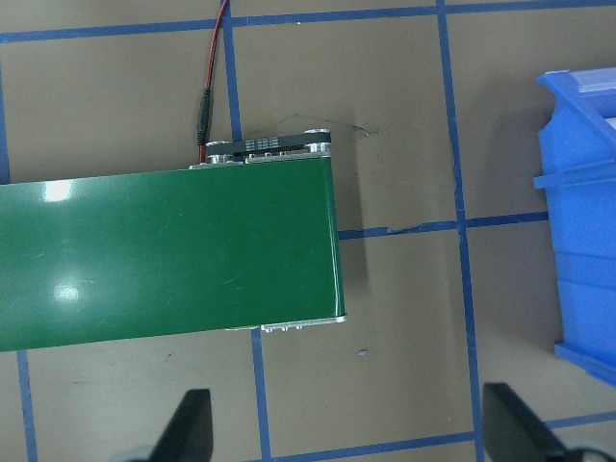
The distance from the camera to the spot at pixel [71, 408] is 46.4 centimetres.
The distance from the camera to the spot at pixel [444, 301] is 49.3 centimetres.
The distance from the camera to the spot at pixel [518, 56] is 49.6 centimetres.
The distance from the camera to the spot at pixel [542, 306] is 50.2 centimetres.
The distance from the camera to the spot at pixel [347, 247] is 48.4 centimetres.
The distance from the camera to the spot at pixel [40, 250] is 39.6 centimetres.
